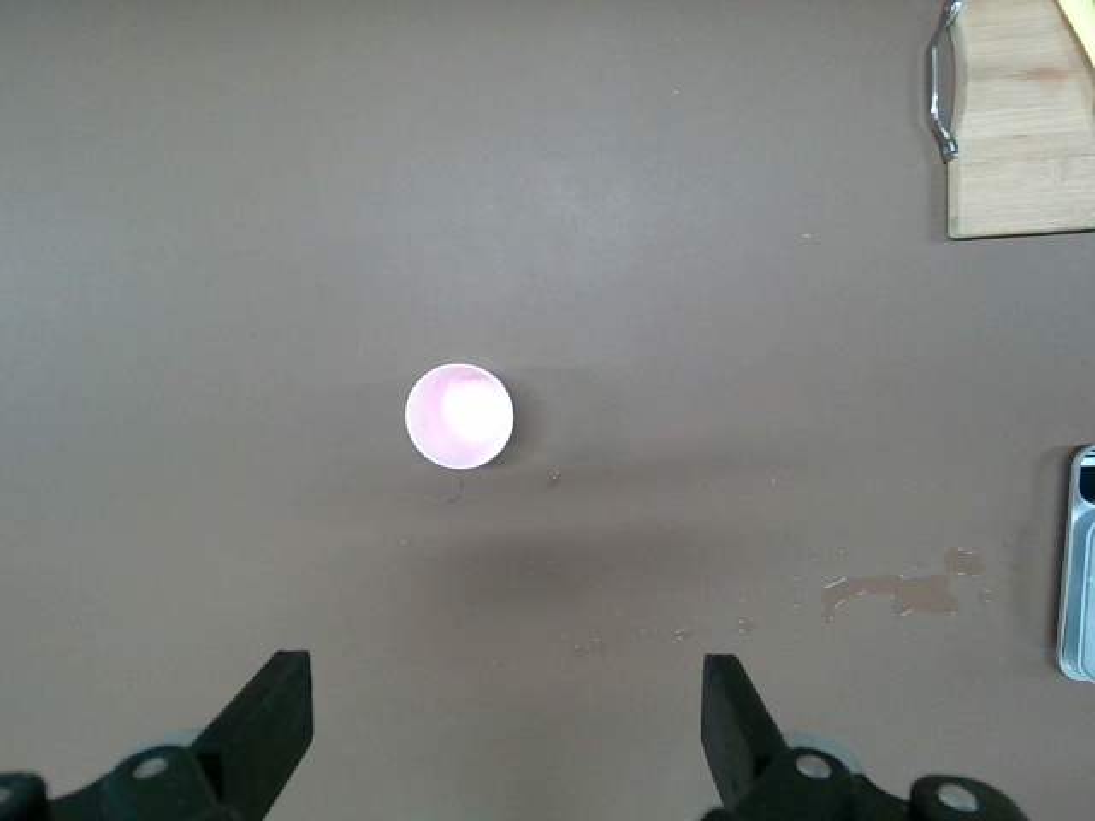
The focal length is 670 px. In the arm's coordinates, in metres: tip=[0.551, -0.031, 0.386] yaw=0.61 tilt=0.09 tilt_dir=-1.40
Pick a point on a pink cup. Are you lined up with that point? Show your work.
Pink cup: pixel (457, 406)
Going straight down, the gripper lands at: (558, 413)
Gap right in the image ≈ -0.082 m
Gap up in the image ≈ 0.008 m
Image right, in the arm's axes = (cos(yaw), sin(yaw)) = (cos(0.61), sin(0.61)) = (0.820, 0.573)
Image up, in the arm's axes = (-sin(yaw), cos(yaw)) = (-0.573, 0.820)
Move = gap right · image right + gap up · image up = -0.082 · (0.820, 0.573) + 0.008 · (-0.573, 0.820) = (-0.072, -0.040) m
Target = tip + move = (0.551, -0.031) + (-0.072, -0.040) = (0.479, -0.071) m
Length of the move = √((-0.072)² + (-0.040)²) = 0.082 m
Lined up (within 0.02 m)? 0.082 ≥ 0.02, so no
